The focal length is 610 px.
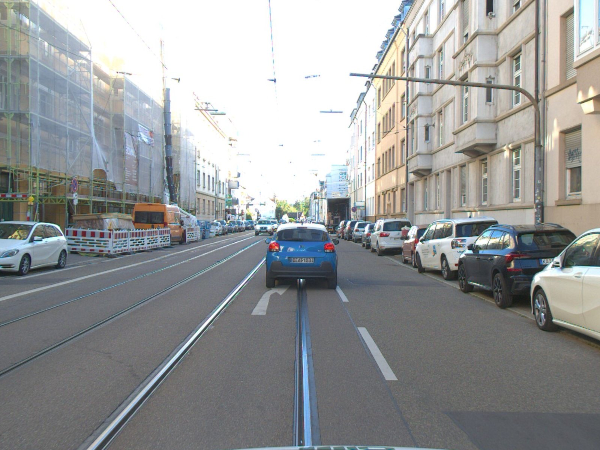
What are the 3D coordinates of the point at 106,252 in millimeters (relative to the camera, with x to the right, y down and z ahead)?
(-8523, 1166, 26939)

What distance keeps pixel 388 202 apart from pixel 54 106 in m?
33.0

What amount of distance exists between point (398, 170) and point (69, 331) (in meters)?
40.9

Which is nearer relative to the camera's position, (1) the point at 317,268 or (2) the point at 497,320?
(2) the point at 497,320

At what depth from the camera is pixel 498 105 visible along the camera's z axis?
23.6m

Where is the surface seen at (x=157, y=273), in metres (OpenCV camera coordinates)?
(-4.26, 1.39, 18.19)

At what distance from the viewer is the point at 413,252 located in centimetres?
2234

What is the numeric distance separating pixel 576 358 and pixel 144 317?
6349 mm

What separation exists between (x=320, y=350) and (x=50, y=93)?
2170 centimetres

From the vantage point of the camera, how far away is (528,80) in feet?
67.4

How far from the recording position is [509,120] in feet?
73.3

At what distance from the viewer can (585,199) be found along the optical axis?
1642 centimetres

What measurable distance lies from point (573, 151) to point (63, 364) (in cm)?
1559

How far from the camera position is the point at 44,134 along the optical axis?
2468cm

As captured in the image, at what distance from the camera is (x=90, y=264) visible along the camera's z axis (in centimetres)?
2296

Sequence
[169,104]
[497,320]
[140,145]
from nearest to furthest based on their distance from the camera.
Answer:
[497,320]
[140,145]
[169,104]

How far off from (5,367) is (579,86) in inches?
561

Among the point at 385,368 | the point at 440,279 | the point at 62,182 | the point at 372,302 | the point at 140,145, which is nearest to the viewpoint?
the point at 385,368

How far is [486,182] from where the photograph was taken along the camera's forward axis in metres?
26.1

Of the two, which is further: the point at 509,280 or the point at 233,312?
the point at 509,280

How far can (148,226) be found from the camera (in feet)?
115

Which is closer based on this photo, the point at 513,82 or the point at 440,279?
the point at 440,279

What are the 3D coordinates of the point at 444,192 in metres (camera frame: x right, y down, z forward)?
(7.77, -1.67, 32.42)
